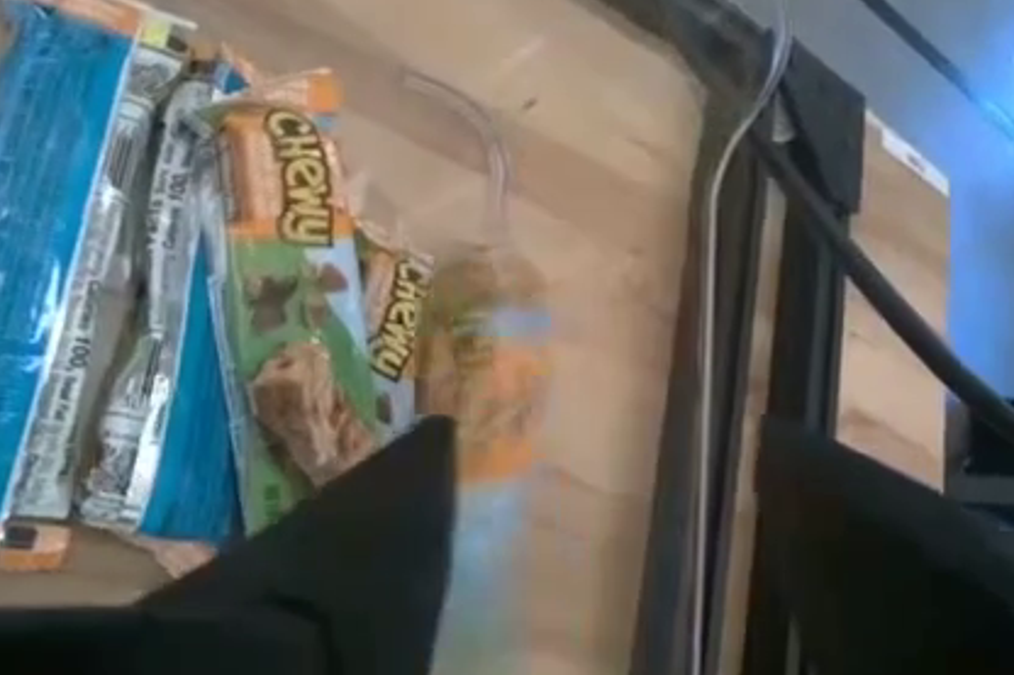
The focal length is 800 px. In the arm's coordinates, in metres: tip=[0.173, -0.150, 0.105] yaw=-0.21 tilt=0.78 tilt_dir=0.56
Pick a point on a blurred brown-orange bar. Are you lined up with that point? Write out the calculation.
Blurred brown-orange bar: at (481, 366)
Where the gripper would land if lowered vertically: (350, 439)
Offset right in the picture ≈ 0.047 m
Offset up in the picture ≈ 0.020 m
Picture right, in the arm's axes = (cos(yaw), sin(yaw)) = (cos(-0.21), sin(-0.21)) = (0.978, -0.208)
Picture up, in the arm's axes = (-sin(yaw), cos(yaw)) = (0.208, 0.978)
Move = offset right × picture right + offset up × picture up = 0.047 × (0.978, -0.208) + 0.020 × (0.208, 0.978) = (0.050, 0.010) m
Goal = tip + move = (0.173, -0.150) + (0.050, 0.010) = (0.223, -0.140) m
Length of the move = √(0.050² + 0.010²) = 0.051 m
Lined up (within 0.02 m)? 0.051 ≥ 0.02, so no
